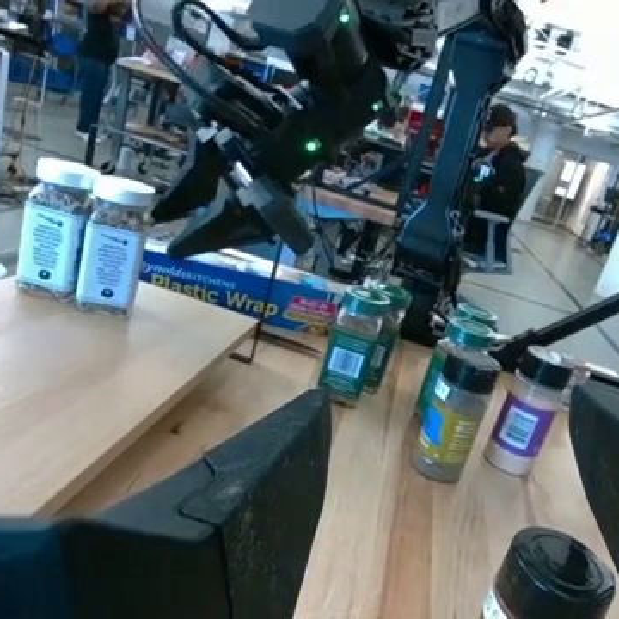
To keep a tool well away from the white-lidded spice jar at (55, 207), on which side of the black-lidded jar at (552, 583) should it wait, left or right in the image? Right.
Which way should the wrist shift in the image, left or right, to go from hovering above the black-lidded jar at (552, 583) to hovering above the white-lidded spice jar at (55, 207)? Left.
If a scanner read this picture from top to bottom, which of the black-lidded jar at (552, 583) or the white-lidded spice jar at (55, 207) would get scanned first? The white-lidded spice jar.
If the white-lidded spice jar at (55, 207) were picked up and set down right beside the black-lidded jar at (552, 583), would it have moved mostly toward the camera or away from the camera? Toward the camera.
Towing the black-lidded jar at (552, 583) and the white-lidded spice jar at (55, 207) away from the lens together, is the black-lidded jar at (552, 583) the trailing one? Yes.
